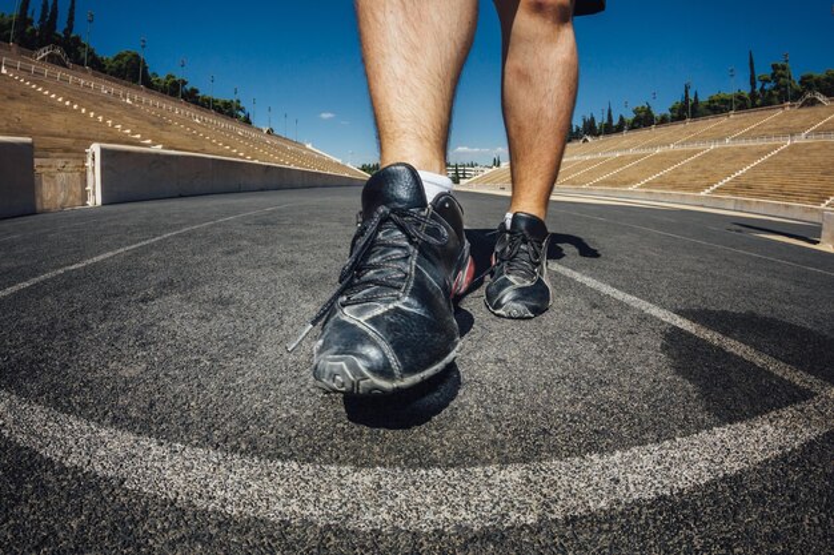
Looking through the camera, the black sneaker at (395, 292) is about 41.4 centimetres away.
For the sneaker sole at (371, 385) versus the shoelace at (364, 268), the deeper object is the shoelace.
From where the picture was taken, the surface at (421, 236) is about 46.0 centimetres away.
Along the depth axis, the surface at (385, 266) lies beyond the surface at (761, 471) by 11.2 centimetres.
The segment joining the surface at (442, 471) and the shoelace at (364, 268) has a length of 18.8 centimetres.
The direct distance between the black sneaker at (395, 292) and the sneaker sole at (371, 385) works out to 8.8 centimetres.
